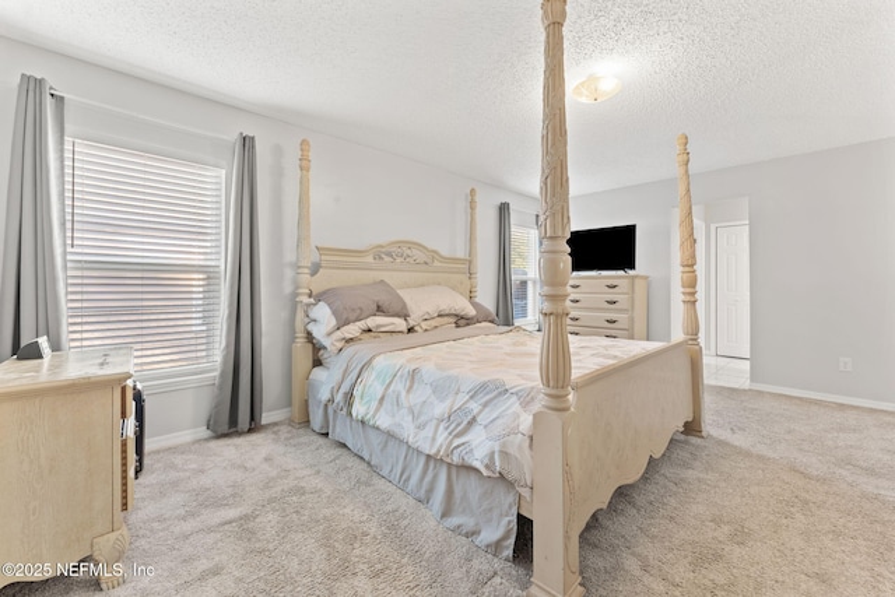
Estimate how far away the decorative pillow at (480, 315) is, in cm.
360.6
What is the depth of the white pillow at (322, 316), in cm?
277.0
